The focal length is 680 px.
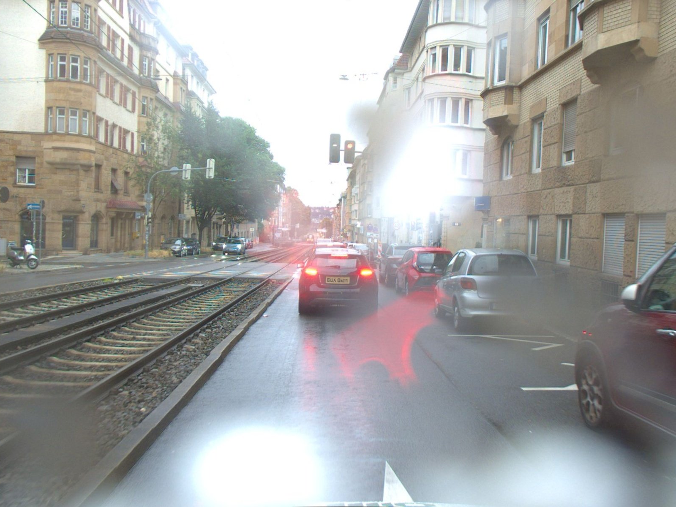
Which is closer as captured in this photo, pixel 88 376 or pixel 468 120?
pixel 88 376

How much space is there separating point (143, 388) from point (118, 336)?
15.3 feet

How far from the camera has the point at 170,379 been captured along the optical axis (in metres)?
7.35

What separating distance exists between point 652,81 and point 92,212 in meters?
40.1

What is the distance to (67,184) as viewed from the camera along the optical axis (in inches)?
1759

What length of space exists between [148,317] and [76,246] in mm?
35286

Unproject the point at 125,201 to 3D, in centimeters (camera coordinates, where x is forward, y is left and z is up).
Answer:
(5377, 1668, 390)

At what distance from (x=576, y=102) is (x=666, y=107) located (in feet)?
18.7

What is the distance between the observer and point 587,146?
60.0 feet

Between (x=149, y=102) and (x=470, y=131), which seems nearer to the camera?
(x=470, y=131)

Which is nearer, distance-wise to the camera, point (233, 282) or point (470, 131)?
point (233, 282)

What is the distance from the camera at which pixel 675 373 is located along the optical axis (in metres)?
4.63

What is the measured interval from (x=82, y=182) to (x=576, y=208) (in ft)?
115

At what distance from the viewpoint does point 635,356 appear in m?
5.27

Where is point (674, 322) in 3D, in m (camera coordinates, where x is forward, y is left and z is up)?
(4.66, -2.31, -0.45)

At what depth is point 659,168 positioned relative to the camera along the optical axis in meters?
14.3

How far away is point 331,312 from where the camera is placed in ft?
49.1

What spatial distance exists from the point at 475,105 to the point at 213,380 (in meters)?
40.4

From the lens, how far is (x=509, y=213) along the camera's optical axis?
25828mm

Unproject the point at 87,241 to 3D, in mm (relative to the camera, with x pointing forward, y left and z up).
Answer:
(46361, 16945, 816)

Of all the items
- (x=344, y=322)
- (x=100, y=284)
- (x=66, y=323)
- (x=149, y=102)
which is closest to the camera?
(x=66, y=323)

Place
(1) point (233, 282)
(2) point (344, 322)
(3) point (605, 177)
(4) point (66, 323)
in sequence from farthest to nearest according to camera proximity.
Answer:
1. (1) point (233, 282)
2. (3) point (605, 177)
3. (2) point (344, 322)
4. (4) point (66, 323)

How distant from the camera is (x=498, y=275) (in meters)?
12.3
